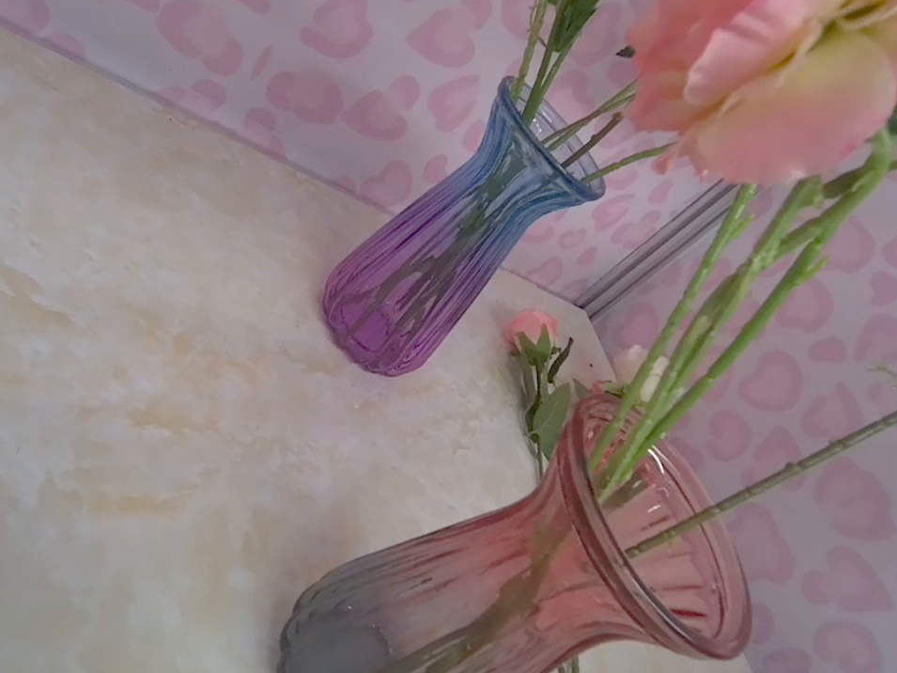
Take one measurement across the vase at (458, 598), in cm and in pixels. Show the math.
Actual span ≈ 21.5 cm
Edges: (279, 664), (687, 515)
Span in pixels = √((687 − 279)² + (664 − 515)²) = 434 px
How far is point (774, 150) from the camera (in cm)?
12.0
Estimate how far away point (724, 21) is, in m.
0.111
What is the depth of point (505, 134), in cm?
40.6
